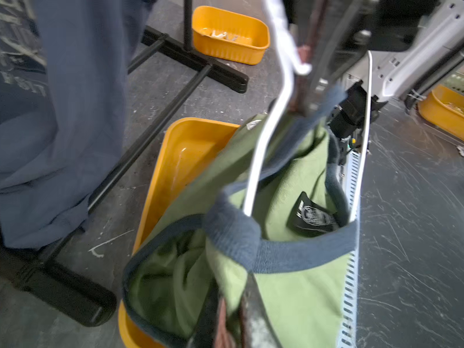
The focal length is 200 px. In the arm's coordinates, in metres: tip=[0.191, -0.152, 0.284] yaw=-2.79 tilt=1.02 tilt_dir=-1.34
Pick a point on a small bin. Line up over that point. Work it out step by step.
Small bin: at (195, 139)
Going straight down, the gripper lands at: (233, 276)
Error right in the picture: about -0.038 m
Error up in the picture: about 0.265 m
Picture right, in the arm's axes = (cos(yaw), sin(yaw)) = (cos(-2.79), sin(-2.79)) = (-0.939, -0.344)
Picture up, in the arm's axes = (-sin(yaw), cos(yaw)) = (0.344, -0.939)
Move = error right * picture right + error up * picture up = -0.038 * (-0.939, -0.344) + 0.265 * (0.344, -0.939) = (0.127, -0.236) m
Goal = tip + move = (0.191, -0.152) + (0.127, -0.236) = (0.318, -0.388) m
Length of the move = sqrt(0.127^2 + (-0.236)^2) = 0.268 m
Lined up before the move (within 0.02 m)? 0.268 >= 0.02, so no
